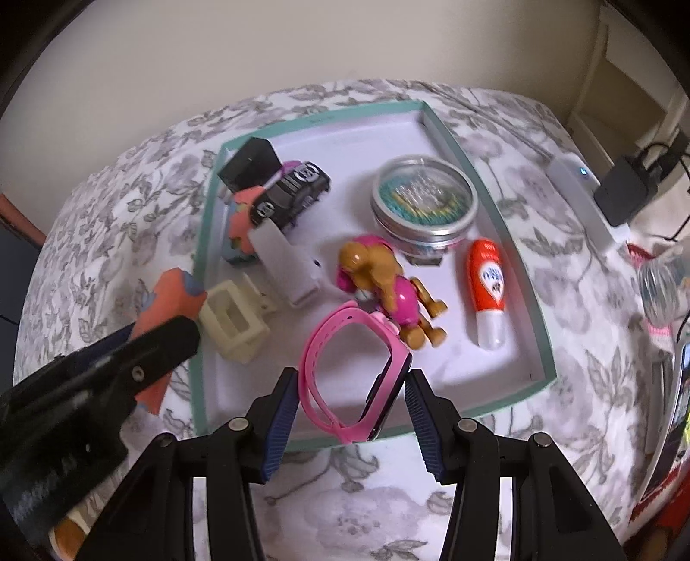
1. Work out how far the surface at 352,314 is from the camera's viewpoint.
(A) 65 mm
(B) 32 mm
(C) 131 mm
(C) 131 mm
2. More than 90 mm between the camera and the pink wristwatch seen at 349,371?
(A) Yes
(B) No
(A) Yes
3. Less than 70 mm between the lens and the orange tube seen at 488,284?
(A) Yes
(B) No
(B) No
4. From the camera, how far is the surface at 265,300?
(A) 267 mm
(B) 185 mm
(B) 185 mm
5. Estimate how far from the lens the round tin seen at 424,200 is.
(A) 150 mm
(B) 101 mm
(A) 150 mm
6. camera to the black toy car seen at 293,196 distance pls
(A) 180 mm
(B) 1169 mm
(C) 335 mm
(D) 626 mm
(A) 180 mm
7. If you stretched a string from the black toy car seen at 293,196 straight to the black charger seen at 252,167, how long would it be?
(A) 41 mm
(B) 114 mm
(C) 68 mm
(C) 68 mm
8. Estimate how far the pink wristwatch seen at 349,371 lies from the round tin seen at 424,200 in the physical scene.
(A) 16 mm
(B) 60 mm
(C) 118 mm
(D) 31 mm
(C) 118 mm
